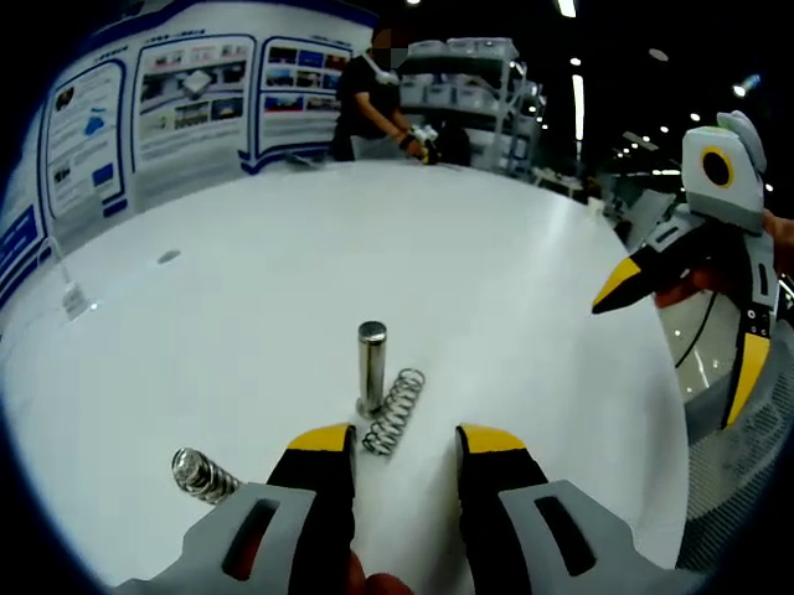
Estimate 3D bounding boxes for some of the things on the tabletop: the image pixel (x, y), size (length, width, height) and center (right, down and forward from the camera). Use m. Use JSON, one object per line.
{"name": "silver metal pin", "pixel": [372, 335], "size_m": [0.013, 0.009, 0.058], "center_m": [-0.012, 0.037, 0.117]}

